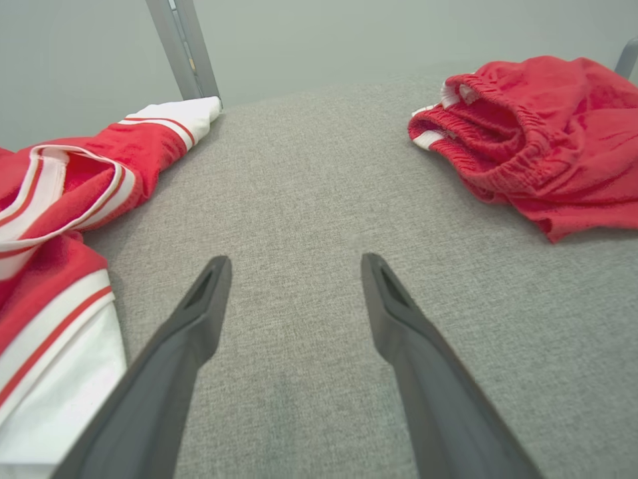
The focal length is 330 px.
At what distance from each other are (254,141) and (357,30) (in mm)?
493

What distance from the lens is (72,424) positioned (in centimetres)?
12.4

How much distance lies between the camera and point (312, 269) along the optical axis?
18.6 centimetres

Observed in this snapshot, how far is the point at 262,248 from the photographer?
0.198 m

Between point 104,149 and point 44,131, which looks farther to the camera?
point 44,131

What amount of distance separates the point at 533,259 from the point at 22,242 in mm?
260

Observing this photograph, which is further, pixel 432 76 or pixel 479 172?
pixel 432 76

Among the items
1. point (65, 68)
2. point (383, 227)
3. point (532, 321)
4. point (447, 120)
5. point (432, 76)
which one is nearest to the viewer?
point (532, 321)

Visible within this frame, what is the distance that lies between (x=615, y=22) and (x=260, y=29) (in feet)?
2.589

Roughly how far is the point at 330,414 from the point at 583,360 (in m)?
0.113

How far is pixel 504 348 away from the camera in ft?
0.510

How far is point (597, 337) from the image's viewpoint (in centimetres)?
15.7

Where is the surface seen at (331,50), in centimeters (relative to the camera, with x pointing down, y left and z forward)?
(-37.8, -2.6, 65.9)

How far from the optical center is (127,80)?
1.940ft

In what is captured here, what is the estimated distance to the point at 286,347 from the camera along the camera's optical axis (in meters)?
0.156

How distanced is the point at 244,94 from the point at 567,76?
58.1cm

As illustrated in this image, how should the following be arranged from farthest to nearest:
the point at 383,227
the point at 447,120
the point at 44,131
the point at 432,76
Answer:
the point at 44,131
the point at 432,76
the point at 447,120
the point at 383,227

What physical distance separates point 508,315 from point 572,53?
2.992 ft

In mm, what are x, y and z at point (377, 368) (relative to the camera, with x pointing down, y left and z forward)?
(58, -26, 150)

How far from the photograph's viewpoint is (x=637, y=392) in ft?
0.468

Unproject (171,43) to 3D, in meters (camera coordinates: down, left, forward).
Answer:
(-0.367, 0.275, 0.578)

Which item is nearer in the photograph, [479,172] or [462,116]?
[479,172]

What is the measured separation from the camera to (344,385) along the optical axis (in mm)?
146
